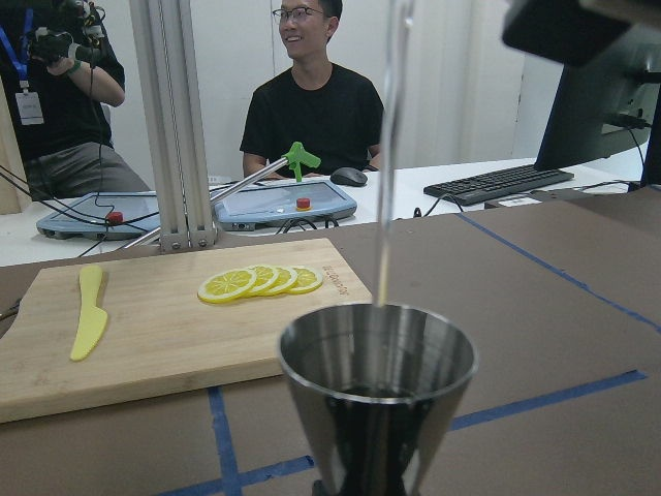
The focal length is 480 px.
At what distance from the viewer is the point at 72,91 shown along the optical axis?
139.8cm

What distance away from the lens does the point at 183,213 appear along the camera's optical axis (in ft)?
1.930

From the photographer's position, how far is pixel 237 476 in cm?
29.0

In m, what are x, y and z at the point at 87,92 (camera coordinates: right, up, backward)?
(-0.718, 0.466, -1.412)

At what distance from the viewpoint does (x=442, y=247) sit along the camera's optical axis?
0.624 meters

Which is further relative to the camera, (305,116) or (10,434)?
(305,116)

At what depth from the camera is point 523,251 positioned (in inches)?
24.10

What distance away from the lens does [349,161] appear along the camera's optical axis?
1751 millimetres

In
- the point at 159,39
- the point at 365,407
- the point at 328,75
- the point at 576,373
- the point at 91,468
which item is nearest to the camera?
the point at 365,407

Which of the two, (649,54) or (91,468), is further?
(649,54)

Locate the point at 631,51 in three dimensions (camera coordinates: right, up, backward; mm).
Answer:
(552, 367, -878)

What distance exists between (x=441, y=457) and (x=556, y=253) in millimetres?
389

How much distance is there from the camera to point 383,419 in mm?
98

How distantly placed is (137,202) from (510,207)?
0.772 m

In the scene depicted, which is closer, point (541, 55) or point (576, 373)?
point (541, 55)

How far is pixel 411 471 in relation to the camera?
0.109 metres

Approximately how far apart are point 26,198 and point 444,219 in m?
0.988

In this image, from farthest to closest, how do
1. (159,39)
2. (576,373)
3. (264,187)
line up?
1. (264,187)
2. (159,39)
3. (576,373)

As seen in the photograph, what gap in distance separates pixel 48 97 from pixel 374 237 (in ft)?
3.889

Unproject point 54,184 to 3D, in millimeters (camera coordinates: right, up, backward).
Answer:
(-792, 190, -1371)

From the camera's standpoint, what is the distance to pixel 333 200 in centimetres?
105.7

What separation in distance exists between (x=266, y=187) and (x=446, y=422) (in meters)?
1.079

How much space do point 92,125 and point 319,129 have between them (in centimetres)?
72.7
